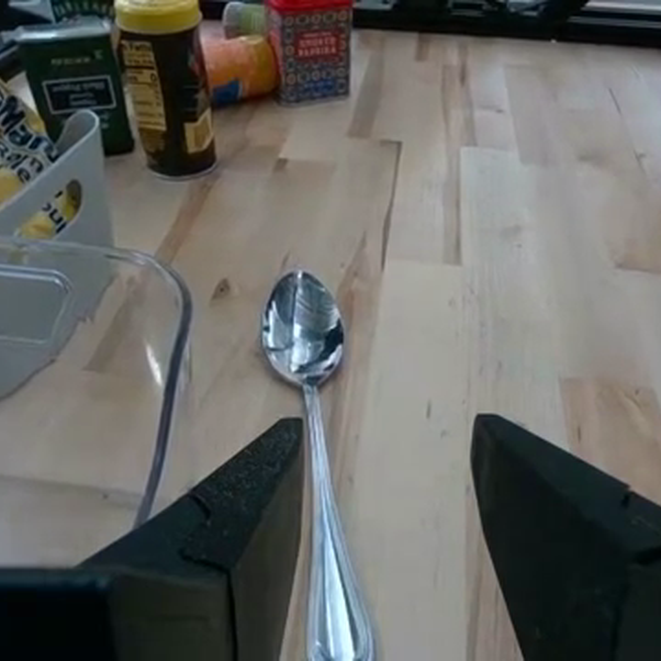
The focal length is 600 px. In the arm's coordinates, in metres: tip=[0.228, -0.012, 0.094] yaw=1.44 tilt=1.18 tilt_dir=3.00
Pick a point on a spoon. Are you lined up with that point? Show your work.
Spoon: at (303, 340)
Where the gripper would land, going straight down: (362, 660)
Gap right in the picture ≈ -0.022 m
Gap up in the picture ≈ 0.129 m
Picture right, in the arm's axes = (cos(yaw), sin(yaw)) = (cos(1.44), sin(1.44)) = (0.130, 0.991)
Picture up, in the arm's axes = (-sin(yaw), cos(yaw)) = (-0.991, 0.130)
Move = gap right * picture right + gap up * picture up = -0.022 * (0.130, 0.991) + 0.129 * (-0.991, 0.130) = (-0.131, -0.005) m
New position = tip + move = (0.228, -0.012) + (-0.131, -0.005) = (0.097, -0.017) m
Length of the move = sqrt((-0.131)^2 + (-0.005)^2) = 0.131 m
Lined up (within 0.02 m)? 0.131 >= 0.02, so no
